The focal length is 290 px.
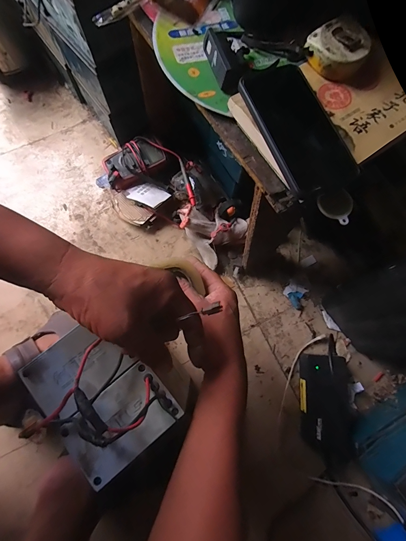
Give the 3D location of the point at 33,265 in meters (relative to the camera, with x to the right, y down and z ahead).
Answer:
(-0.130, -0.004, 0.221)

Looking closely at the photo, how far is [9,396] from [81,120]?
608 millimetres

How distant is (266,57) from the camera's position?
0.382 m

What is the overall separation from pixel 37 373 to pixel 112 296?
157 millimetres

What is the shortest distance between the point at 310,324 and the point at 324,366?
0.282ft

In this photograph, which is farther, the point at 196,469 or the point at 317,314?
the point at 317,314

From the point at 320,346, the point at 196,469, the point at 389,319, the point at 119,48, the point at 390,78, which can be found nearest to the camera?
the point at 196,469

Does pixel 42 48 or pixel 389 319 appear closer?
pixel 389 319

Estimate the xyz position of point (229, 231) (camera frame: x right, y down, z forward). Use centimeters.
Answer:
(5.3, -7.7, 57.1)

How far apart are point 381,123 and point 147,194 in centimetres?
42.2

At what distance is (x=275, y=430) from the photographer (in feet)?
1.758

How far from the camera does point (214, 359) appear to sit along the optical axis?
323mm

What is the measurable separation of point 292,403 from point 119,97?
2.210 feet

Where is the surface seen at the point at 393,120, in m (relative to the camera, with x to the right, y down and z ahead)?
(0.224, -0.176, 0.338)

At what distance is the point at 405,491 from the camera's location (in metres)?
0.356

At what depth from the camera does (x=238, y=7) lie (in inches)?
15.22

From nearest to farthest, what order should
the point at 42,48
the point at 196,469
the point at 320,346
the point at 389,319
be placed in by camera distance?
the point at 196,469 < the point at 389,319 < the point at 320,346 < the point at 42,48

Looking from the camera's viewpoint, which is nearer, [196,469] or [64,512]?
[196,469]

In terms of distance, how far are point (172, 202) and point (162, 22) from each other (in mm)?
310

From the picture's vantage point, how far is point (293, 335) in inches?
22.87

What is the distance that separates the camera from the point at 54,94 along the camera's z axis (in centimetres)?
70.3

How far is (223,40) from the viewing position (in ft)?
1.168

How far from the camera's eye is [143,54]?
456mm
